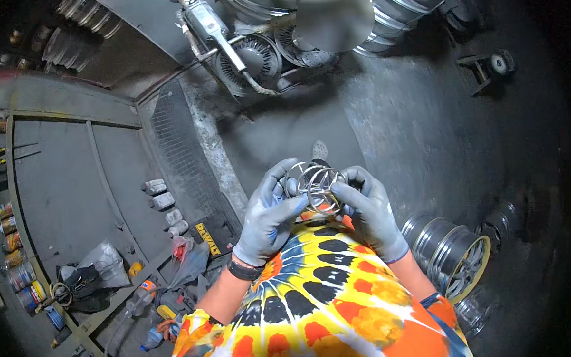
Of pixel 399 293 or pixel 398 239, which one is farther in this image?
pixel 398 239

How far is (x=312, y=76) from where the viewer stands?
1.123 m

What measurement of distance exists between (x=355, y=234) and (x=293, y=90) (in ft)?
3.347

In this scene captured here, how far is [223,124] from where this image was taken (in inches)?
46.54

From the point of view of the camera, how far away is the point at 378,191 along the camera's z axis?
0.281 meters

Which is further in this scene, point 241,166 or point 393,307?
point 241,166

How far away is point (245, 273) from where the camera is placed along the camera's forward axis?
0.960ft

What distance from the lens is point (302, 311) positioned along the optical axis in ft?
0.612

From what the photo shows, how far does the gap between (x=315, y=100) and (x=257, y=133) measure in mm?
417

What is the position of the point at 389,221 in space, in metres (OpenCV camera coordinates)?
(0.159, 0.063, 0.265)

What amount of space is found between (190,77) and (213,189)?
0.800 metres

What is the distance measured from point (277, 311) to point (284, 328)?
27 millimetres

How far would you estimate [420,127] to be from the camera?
1.145 meters

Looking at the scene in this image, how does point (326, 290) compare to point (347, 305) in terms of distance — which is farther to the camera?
point (326, 290)

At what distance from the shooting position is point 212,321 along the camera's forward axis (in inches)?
10.21

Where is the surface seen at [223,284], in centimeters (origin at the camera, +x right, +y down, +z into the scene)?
(-10.5, 18.3, 29.4)

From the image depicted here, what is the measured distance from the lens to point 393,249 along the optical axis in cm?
26.8

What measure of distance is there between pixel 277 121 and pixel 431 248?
1320mm

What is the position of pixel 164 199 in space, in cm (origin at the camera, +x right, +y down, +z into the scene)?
(-75.9, 13.4, 106.6)

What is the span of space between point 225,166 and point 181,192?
0.365 meters

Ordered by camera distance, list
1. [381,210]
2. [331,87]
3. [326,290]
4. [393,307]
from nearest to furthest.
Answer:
[393,307] < [326,290] < [381,210] < [331,87]

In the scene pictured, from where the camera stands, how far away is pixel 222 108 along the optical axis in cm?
115.9

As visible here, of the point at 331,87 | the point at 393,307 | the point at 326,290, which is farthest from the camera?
the point at 331,87
